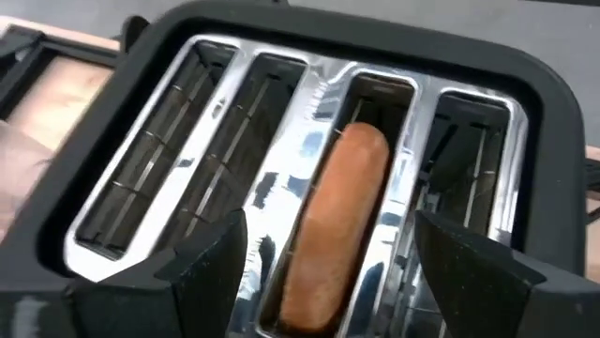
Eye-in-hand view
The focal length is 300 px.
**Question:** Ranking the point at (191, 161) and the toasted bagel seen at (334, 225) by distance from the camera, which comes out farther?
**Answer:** point at (191, 161)

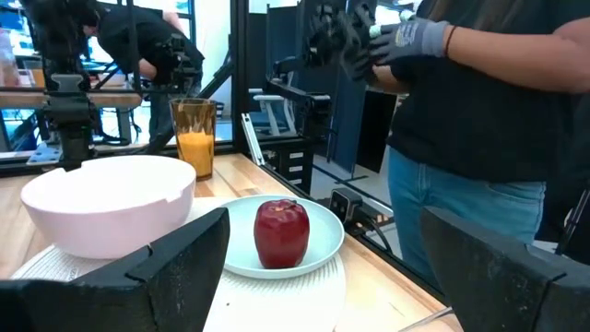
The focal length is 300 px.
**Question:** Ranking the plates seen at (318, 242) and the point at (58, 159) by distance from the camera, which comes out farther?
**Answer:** point at (58, 159)

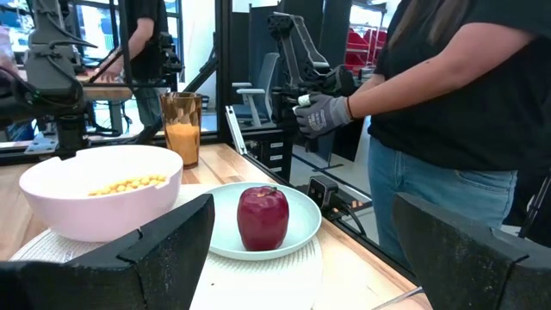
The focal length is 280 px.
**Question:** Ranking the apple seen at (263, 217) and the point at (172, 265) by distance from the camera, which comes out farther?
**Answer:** apple seen at (263, 217)

